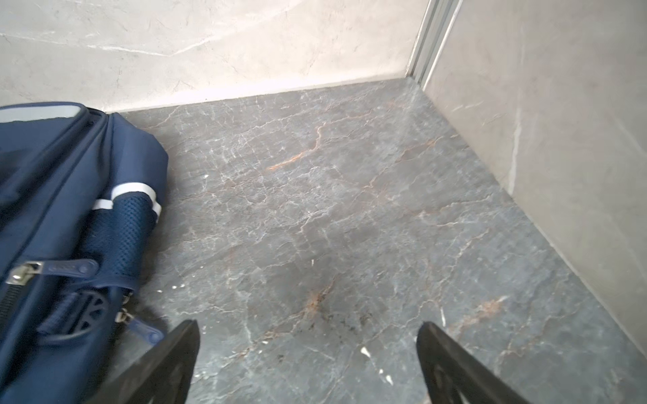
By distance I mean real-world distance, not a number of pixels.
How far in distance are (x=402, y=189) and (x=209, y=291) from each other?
0.807 feet

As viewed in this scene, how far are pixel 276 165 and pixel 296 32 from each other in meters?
0.209

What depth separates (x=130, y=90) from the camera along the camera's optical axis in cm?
37.7

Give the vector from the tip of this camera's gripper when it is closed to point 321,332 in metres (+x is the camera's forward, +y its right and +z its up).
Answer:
(0.107, 0.011, -0.058)

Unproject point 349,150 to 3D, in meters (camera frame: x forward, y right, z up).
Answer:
(0.325, 0.055, 0.069)

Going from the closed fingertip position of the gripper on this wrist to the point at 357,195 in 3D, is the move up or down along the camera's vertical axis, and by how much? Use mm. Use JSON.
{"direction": "up", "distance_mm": 59}

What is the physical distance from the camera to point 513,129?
31.2cm

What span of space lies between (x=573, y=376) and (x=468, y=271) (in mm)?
97

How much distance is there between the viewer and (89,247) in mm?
198

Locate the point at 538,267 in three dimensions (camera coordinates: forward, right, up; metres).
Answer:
(0.235, 0.237, -0.064)

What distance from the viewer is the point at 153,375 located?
6.0cm

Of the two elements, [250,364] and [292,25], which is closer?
[250,364]

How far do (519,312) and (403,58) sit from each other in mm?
401

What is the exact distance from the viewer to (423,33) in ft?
1.262

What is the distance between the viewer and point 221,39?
1.132 ft

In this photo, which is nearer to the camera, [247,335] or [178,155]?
[247,335]

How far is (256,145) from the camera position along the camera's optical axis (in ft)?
1.085

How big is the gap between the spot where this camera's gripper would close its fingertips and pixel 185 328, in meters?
0.046

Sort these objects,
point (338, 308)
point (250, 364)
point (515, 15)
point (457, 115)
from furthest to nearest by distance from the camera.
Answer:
point (457, 115)
point (515, 15)
point (338, 308)
point (250, 364)

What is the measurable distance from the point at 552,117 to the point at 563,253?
0.149 m

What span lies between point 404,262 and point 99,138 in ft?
1.131

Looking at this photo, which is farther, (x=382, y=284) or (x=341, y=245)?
(x=341, y=245)

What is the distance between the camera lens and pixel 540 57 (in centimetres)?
27.1

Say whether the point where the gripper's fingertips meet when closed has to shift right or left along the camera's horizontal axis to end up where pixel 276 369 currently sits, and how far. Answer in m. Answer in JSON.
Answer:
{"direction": "left", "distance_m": 0.027}

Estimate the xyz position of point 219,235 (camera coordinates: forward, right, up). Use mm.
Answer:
(252, -102, -35)

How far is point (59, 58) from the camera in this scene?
33.1 cm

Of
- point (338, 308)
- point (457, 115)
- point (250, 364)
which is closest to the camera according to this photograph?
point (250, 364)
